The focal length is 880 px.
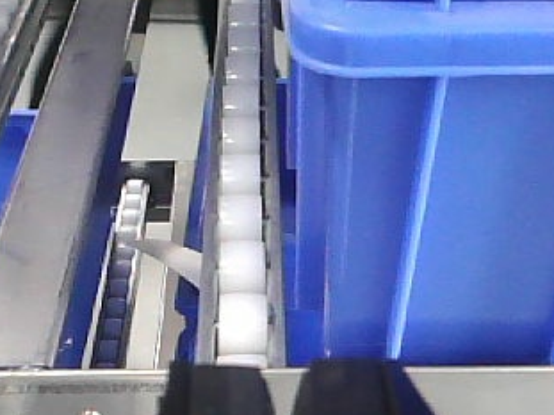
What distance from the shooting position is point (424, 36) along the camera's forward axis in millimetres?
243

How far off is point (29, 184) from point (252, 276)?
0.378ft

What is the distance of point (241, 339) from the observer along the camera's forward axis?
0.398m

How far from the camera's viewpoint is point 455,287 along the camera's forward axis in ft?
1.080

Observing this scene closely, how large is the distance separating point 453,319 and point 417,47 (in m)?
0.133

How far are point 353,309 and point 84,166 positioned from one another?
17.0cm

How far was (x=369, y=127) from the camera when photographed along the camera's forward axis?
0.277 meters

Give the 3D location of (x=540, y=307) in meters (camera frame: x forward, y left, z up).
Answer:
(0.339, -0.102, -0.038)

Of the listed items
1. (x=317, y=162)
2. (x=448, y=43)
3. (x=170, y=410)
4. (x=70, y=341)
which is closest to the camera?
(x=170, y=410)

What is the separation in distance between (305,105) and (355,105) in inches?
2.55

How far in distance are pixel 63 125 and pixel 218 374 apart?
1.224ft

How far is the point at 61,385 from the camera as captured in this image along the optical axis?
34.4 cm

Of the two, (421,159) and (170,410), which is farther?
(421,159)

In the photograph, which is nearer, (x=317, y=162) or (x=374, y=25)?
(x=374, y=25)

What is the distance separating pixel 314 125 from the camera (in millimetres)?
321

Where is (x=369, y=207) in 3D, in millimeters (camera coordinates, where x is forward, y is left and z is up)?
(299, -32, 0)

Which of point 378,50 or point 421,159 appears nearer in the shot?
point 378,50

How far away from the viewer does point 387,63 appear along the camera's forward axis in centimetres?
25.1

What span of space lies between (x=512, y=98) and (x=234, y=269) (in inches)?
7.37

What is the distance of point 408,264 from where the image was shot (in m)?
0.315

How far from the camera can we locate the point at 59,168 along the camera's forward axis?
1.422ft

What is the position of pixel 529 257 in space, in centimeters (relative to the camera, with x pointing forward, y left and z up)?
(32.3, -9.3, -1.8)

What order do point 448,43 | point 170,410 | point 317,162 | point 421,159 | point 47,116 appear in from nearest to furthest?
point 170,410
point 448,43
point 421,159
point 317,162
point 47,116
